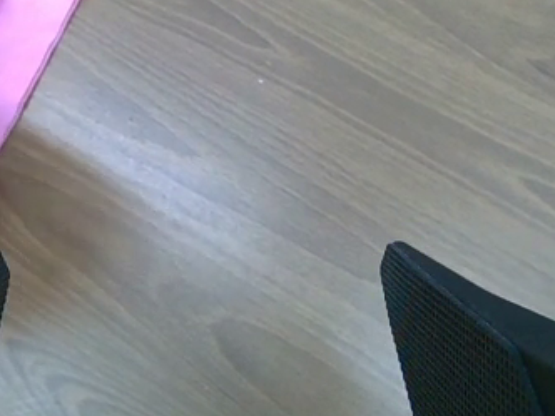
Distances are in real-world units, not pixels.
The spot at pixel x=442, y=81 and the spot at pixel x=29, y=87: distance? Roughly is fine. Reply in plain English.
226 mm or so.
Judging from the image, how far is the spot at pixel x=233, y=146 from the spot at pixel x=550, y=81? Roughly is fine. Reply in plain English.
Just about 165 mm.
what is distance between the spot at pixel x=76, y=401 and the spot at pixel x=306, y=401
Roughly is fine. Reply in plain English.
They're about 113 mm apart.
What's the distance to the spot at pixel x=29, y=87 from the camera position? Roughly is fine. Reply in plain English.
Estimated at 362 mm.
The spot at pixel x=233, y=146 is how far from the camera? Roughly is fine. Reply in plain English.
Approximately 348 mm.
